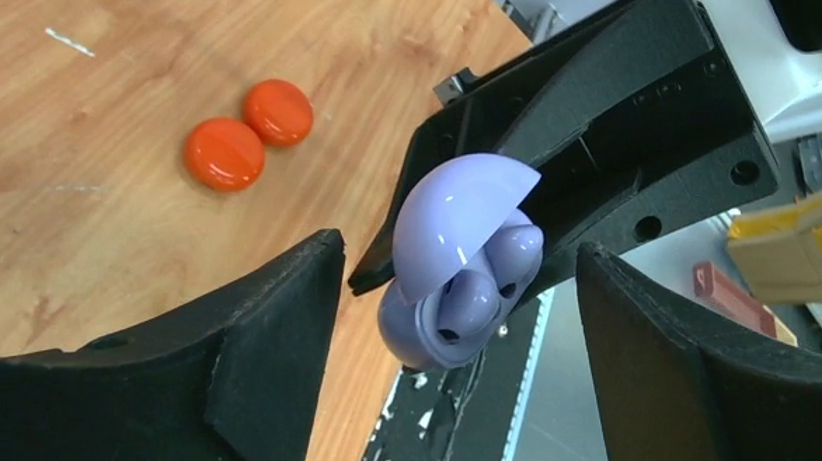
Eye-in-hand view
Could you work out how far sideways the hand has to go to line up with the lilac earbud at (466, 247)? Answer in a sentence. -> Seen from the wrist camera, the lilac earbud at (466, 247) is offset from the fingertips by 3 mm to the right.
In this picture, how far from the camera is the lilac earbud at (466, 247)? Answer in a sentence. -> The distance from the camera to the lilac earbud at (466, 247) is 112 mm.
